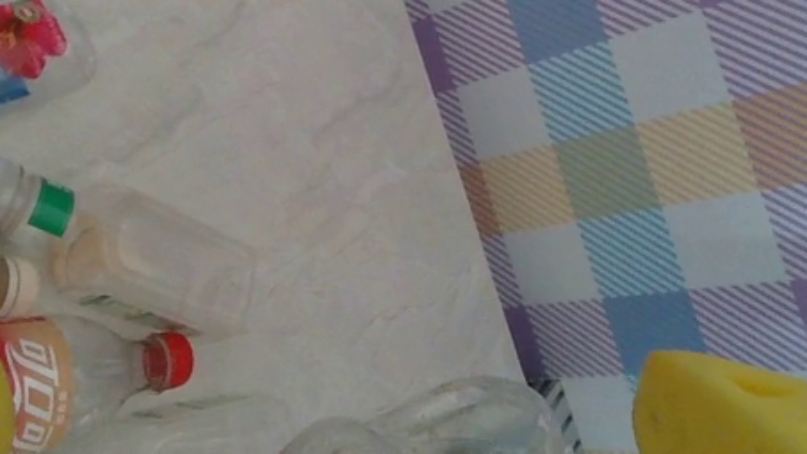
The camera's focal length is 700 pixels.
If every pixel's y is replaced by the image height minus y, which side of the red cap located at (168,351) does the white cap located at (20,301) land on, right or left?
Left.
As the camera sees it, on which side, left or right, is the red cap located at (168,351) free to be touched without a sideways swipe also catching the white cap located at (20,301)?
Right.
